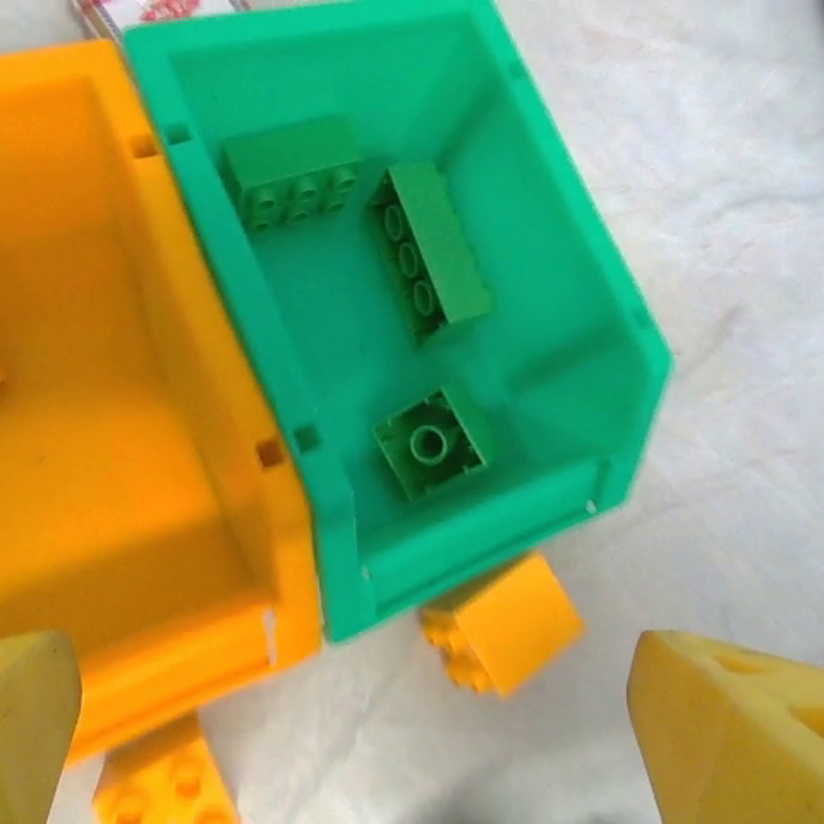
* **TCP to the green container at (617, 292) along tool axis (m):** 0.133
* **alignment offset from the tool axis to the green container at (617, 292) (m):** right: 0.081 and up: 0.016
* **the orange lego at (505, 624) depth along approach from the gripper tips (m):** 0.101
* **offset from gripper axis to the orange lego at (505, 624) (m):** right: 0.051 and down: 0.087
